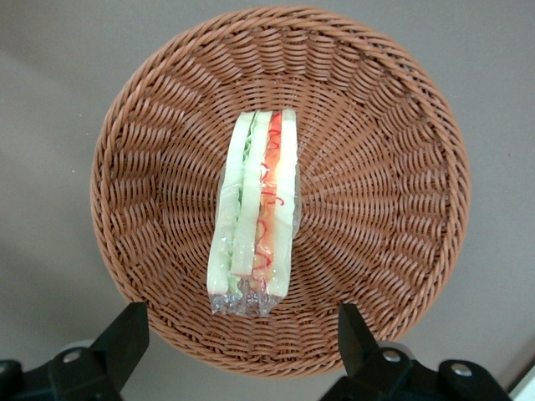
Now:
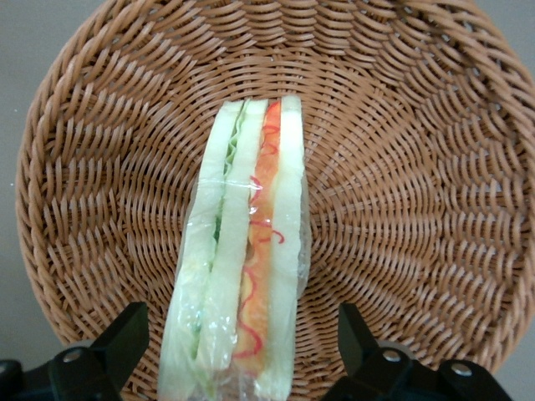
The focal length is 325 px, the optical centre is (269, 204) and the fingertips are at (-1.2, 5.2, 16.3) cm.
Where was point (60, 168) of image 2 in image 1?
[122, 157]
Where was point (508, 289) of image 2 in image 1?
[439, 247]
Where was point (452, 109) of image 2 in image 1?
[400, 120]
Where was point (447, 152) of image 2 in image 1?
[400, 151]
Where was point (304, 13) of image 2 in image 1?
[298, 53]
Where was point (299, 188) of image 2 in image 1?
[294, 171]
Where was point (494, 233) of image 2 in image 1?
[430, 208]
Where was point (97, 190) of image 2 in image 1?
[144, 175]
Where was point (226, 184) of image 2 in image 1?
[245, 167]
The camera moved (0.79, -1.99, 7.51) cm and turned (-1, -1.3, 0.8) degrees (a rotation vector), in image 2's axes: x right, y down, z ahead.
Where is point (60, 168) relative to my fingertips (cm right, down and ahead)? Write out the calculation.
Same point in image 1: (122, 157)
Lens distortion: small
With the camera's turn undone = (122, 157) rotated by (1, 1.3, -0.8) degrees = (130, 154)
Parallax in x = 130 - 60 = 70 px
Pixels from centre = 130 - 269 = -139 px
Depth = (focal length · move right - pixels from centre · move ahead) / parallax = (325 · 0.79 - (-139) · 7.51) / 70 = (256.75 - (-1043.89)) / 70 = 1300.64 / 70 = 18.6 cm
Right of the camera = (x - centre x) · depth / focal length = (60 - 269) · 18.6 / 325 = -12.0 cm
Down from the camera = (y - centre y) · depth / focal length = (168 - 204) · 18.6 / 325 = -2.1 cm
From the fingertips = (right, down, depth) - fingertips = (-12.0, -2.1, 18.6) - (-1.2, 5.2, 16.3) = (-10.8, -7.3, 2.3) cm
Between the fingers? no
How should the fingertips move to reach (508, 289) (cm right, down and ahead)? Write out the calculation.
Same point in image 1: (439, 247)
Lens distortion: small
With the camera's turn undone = (439, 247) rotated by (1, 1.3, -0.8) degrees = (449, 239)
Parallax in x = 449 - 508 = -59 px
Pixels from centre = 449 - 269 = 180 px
Depth = (focal length · move right - pixels from centre · move ahead) / parallax = (325 · 0.79 - 180 · 7.51) / (-59) = (256.75 - 1351.8) / (-59) = -1095.05 / (-59) = 18.6 cm
Right of the camera = (x - centre x) · depth / focal length = (508 - 269) · 18.6 / 325 = 13.7 cm
Down from the camera = (y - centre y) · depth / focal length = (289 - 204) · 18.6 / 325 = 4.9 cm
From the fingertips = (right, down, depth) - fingertips = (13.7, 4.9, 18.6) - (-1.2, 5.2, 16.3) = (14.9, -0.3, 2.3) cm
Between the fingers? no
